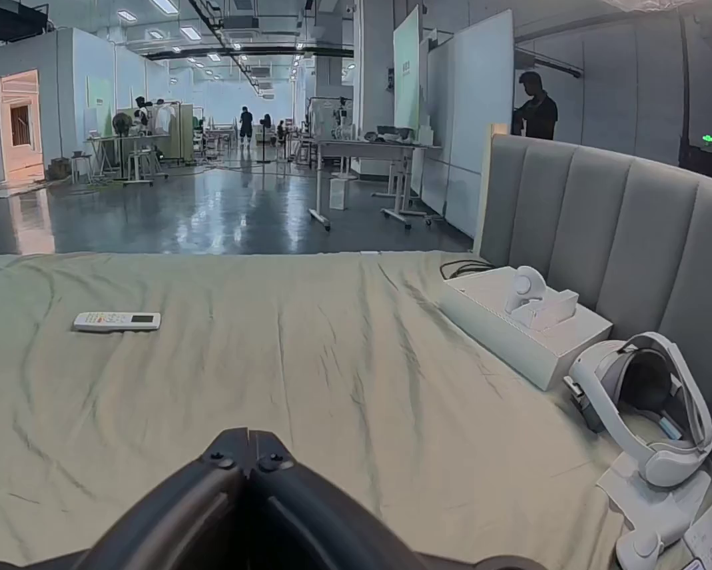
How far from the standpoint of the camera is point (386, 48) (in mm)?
5292

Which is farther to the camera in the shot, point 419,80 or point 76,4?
point 76,4

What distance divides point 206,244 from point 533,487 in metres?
2.740

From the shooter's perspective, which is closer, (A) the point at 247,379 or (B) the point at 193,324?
(A) the point at 247,379

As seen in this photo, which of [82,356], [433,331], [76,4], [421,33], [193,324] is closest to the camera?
[82,356]

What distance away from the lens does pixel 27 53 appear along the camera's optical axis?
4.219m

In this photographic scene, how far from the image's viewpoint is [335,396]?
0.497 m

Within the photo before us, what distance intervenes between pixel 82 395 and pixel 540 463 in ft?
1.945

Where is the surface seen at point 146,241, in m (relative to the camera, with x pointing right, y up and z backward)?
(-1.636, 0.353, -2.663)

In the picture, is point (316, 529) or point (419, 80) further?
point (419, 80)

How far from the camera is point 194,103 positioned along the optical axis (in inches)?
236.14

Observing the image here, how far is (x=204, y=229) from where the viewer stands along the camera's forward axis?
304.2cm

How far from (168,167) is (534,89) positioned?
588.6cm

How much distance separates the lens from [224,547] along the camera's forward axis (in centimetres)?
6.7

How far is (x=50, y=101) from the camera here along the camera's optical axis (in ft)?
15.522

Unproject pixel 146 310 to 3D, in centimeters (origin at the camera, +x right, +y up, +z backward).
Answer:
(-38.5, -5.0, -63.0)

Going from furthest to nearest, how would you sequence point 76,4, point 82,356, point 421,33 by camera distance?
point 76,4 → point 421,33 → point 82,356

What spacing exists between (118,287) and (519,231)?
3.155 feet

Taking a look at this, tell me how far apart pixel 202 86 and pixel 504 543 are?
750.8cm

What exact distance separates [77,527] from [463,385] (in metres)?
0.514

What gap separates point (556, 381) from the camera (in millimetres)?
549

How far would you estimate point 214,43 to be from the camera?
607.2 cm

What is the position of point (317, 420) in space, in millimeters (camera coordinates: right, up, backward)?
(-41, -166, -449)
